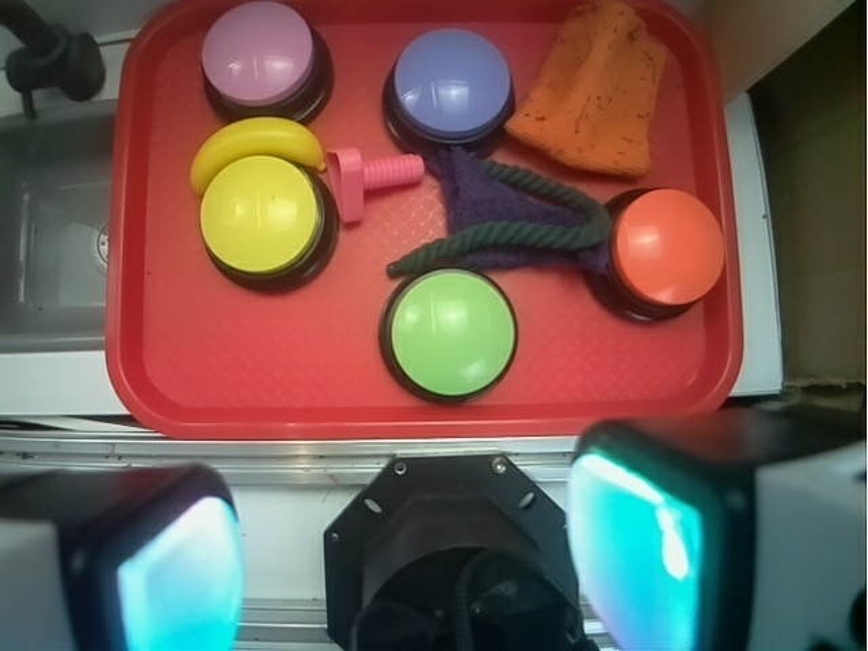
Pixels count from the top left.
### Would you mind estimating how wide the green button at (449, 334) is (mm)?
83 millimetres or so.

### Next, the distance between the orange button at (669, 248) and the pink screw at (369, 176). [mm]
I get 188 millimetres.

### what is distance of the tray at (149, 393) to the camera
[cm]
29.8 centimetres, roughly.

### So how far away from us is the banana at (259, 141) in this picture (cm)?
About 27.5 centimetres from the camera.

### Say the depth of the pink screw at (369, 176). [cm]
Around 27.8 centimetres.

